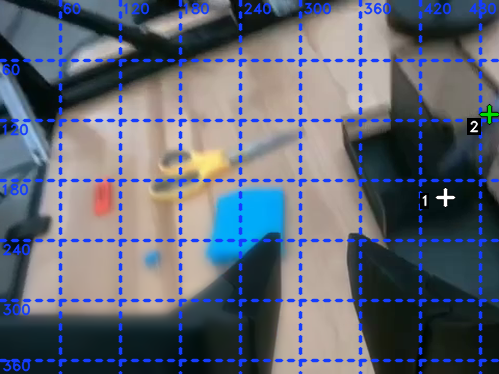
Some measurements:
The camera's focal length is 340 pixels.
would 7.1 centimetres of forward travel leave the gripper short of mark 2 yep
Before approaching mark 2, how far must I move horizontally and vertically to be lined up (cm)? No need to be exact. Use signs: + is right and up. +13, +2
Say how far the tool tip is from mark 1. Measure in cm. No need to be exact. 23
